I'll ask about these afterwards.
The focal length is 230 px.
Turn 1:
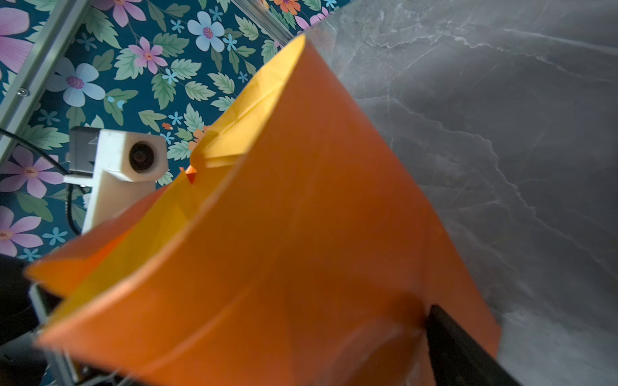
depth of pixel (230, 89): 26.9 inches.
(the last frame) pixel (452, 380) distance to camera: 2.9 inches.
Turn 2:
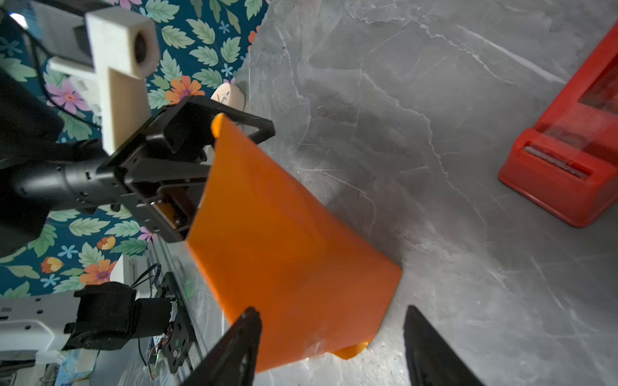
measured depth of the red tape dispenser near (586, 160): 4.3 inches.
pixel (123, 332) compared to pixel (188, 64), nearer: Pixel (123, 332).
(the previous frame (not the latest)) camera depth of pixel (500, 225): 6.5 inches.
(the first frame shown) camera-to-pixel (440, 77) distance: 9.6 inches.
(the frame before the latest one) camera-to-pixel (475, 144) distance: 7.7 inches.
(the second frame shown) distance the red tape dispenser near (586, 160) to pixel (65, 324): 23.0 inches.
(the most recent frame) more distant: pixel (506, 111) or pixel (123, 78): Pixel (506, 111).
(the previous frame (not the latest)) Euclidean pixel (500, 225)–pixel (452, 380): 5.5 inches.
